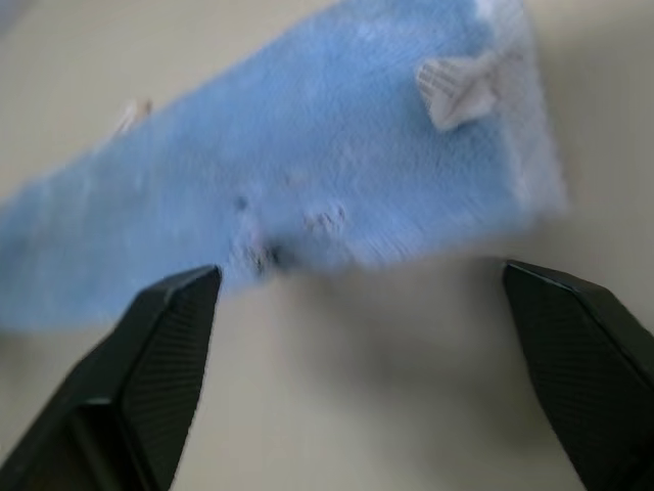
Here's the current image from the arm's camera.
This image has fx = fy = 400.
<question>please estimate depth for the spot at (610, 84)</question>
<answer>About 8.9 cm.</answer>
<question>Say the depth of the small white tag located at (460, 86).</question>
<answer>9.4 cm from the camera.</answer>
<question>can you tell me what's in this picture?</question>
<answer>a fuzzy blue piece of fabric with a white tag lies on a plain beige surface, with two black gripper fingers reaching in from the bottom corners.</answer>
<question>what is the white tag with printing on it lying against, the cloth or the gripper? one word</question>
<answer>cloth</answer>
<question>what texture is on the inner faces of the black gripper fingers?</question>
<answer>fine ridges</answer>
